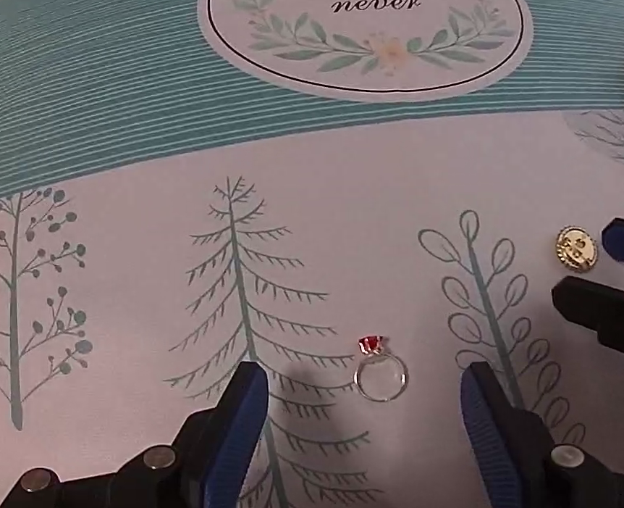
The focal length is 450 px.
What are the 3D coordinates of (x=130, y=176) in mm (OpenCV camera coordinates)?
(-80, -33, 181)

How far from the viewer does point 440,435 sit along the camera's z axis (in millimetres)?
134

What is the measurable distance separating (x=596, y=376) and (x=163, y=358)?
0.159 m

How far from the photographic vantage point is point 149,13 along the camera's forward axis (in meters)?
0.233

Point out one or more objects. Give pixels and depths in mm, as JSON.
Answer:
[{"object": "tablecloth", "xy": [101, 242], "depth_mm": 168}]

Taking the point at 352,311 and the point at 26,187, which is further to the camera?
the point at 26,187

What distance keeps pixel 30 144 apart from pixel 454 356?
0.223 metres

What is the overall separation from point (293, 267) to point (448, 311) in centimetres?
5.8

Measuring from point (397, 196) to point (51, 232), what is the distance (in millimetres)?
149

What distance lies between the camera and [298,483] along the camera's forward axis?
0.423 feet

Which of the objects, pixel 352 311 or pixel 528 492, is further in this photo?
pixel 352 311

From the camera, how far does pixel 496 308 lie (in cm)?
15.1

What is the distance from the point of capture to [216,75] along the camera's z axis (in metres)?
0.205

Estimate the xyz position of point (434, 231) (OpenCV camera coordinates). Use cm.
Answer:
(4.7, -0.9, 16.5)

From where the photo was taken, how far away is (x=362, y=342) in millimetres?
148

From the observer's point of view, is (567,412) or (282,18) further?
(282,18)

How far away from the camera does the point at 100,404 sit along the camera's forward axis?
141 mm

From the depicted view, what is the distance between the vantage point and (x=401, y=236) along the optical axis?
165 millimetres
